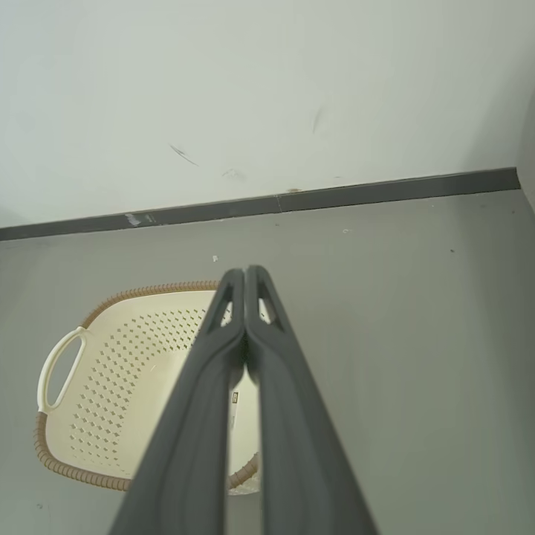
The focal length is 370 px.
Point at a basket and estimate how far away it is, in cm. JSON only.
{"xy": [134, 333], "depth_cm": 53.9}
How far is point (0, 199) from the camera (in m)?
0.879
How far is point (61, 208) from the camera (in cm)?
85.9
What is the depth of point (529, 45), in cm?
41.7
